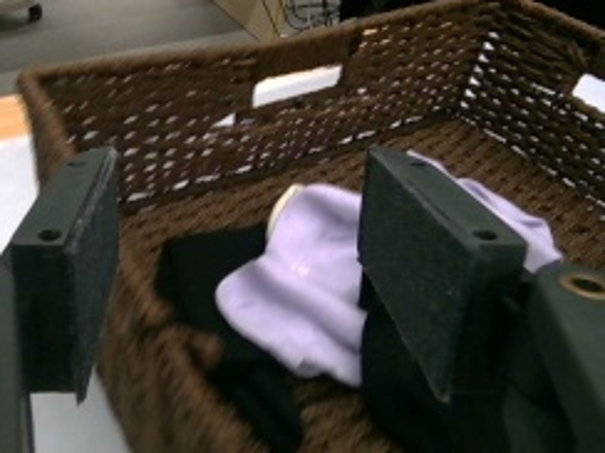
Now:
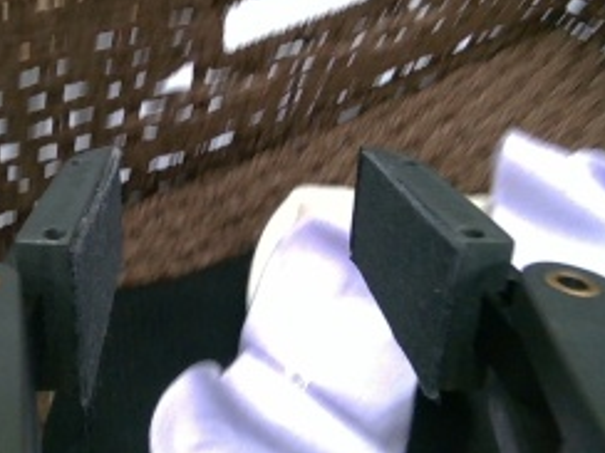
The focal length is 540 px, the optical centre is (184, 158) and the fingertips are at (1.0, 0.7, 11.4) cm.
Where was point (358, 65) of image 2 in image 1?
[328, 125]
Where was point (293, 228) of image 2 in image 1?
[293, 197]
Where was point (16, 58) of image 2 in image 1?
[148, 98]
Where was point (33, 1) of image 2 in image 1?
[165, 67]
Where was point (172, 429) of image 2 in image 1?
[228, 296]
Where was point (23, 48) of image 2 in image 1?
[153, 93]
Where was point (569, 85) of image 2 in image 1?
[461, 150]
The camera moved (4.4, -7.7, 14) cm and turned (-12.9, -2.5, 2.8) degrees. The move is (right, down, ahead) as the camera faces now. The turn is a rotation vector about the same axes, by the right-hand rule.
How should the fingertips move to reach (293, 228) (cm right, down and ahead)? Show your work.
Match in image 1: (293, 197)
Lens distortion: small
With the camera's turn undone = (293, 197) rotated by (12.9, 2.5, -2.8) degrees = (318, 68)
Disparity in y = 68 − 228 = -160 px
Pixels from centre = 68 − 158 = -90 px
Depth = (focal length × move down − pixels from centre × move ahead) / disparity = (540 × (-7.7) − (-90) × 14) / (-160) = (-4158 − (-1260)) / (-160) = -2898 / (-160) = 18.1 cm
Right of the camera = (x − centre x) × depth / focal length = (293 − 184) × 18.1 / 540 = 3.7 cm
Down from the camera = (y − centre y) × depth / focal length = (228 − 158) × 18.1 / 540 = 2.3 cm
Offset = (right, down, depth) − fingertips = (3.7, 2.3, 18.1) − (1.0, 0.7, 11.4) = (2.7, 1.6, 6.7) cm
Would closing now pinch that exact spot? no
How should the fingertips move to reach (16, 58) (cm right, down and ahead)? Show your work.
Match in image 1: (148, 98)
Lens distortion: small
With the camera's turn undone = (148, 98) rotated by (12.9, 2.5, -2.8) degrees = (164, -29)
Disparity in x = 164 − 16 = 148 px
Pixels from centre = 164 − 184 = -20 px
Depth = (focal length × move right − pixels from centre × move ahead) / disparity = (540 × 4.4 − (-20) × 14) / 148 = (2376 − (-280)) / 148 = 2656 / 148 = 17.9 cm
Right of the camera = (x − centre x) × depth / focal length = (16 − 184) × 17.9 / 540 = -5.6 cm
Down from the camera = (y − centre y) × depth / focal length = (58 − 158) × 17.9 / 540 = -3.3 cm
Offset = (right, down, depth) − fingertips = (-5.6, -3.3, 17.9) − (1.0, 0.7, 11.4) = (-6.6, -4.0, 6.5) cm
Would closing now pinch that exact spot? no
